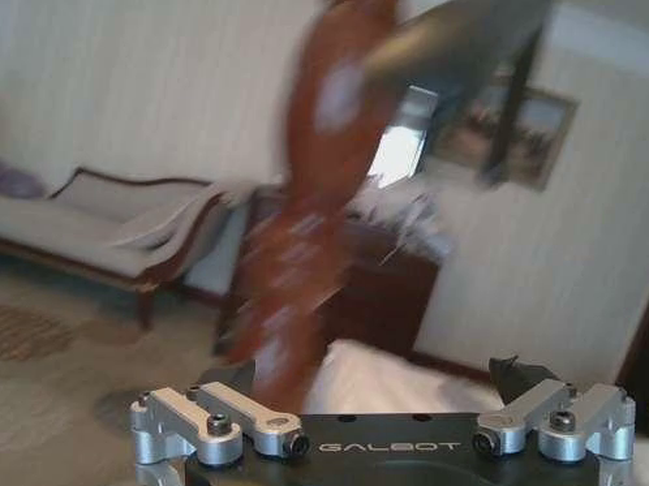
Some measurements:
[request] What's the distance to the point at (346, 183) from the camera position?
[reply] Maybe 0.4 m.
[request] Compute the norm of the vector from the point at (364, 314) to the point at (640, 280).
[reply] Just about 2.0 m.
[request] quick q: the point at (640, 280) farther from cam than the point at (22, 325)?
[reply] Yes.
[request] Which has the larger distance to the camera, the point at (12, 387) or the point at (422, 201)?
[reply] the point at (422, 201)
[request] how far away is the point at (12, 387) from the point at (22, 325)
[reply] roughly 0.6 m
